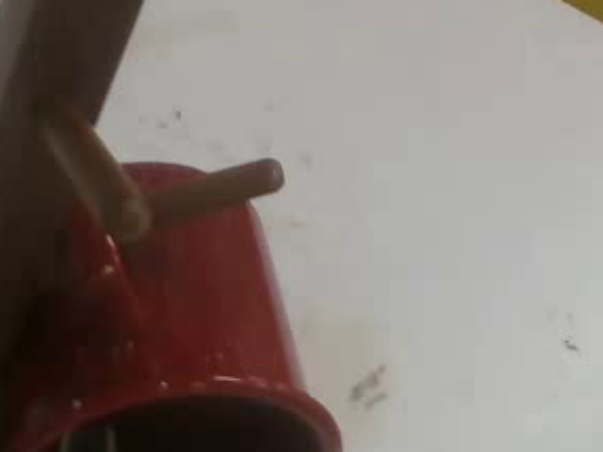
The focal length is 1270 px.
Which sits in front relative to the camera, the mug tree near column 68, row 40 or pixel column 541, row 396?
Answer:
mug tree near column 68, row 40
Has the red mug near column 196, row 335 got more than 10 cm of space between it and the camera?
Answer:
yes
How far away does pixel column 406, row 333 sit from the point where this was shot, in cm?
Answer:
54.6
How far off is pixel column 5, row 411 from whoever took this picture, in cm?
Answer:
35.6
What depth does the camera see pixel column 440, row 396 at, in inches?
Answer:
21.0
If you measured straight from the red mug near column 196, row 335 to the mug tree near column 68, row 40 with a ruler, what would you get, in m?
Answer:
0.113
